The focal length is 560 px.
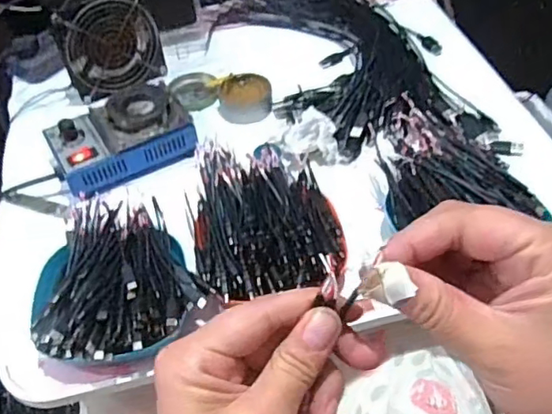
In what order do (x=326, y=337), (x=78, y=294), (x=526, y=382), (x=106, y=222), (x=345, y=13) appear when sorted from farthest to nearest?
(x=345, y=13), (x=106, y=222), (x=78, y=294), (x=326, y=337), (x=526, y=382)

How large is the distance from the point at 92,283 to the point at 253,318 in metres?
0.280

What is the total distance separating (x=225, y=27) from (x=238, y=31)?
0.81 inches

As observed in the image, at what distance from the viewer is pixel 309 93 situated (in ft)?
2.333

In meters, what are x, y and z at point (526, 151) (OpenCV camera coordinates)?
(0.266, -0.054, 0.616)

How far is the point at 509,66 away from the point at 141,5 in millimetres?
809

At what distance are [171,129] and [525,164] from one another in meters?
0.381

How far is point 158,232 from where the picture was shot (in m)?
0.524

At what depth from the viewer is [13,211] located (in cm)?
60.9

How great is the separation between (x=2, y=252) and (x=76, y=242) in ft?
0.366

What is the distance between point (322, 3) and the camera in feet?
2.771

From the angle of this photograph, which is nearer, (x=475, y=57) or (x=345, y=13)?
(x=475, y=57)

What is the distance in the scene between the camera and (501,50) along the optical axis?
1204mm

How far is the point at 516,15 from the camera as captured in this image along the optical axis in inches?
45.71

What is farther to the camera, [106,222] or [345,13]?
[345,13]

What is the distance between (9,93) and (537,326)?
0.736 m

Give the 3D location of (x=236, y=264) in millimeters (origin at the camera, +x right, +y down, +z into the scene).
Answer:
(-34, 52, 480)

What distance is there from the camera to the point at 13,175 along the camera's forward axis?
67.7 centimetres

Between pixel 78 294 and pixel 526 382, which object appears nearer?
pixel 526 382

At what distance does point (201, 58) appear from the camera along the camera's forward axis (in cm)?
80.3

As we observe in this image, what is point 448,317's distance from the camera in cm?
22.0

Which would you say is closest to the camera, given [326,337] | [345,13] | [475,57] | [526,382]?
[526,382]

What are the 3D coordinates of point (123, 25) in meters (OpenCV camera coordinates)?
(-0.184, -0.211, 0.720)
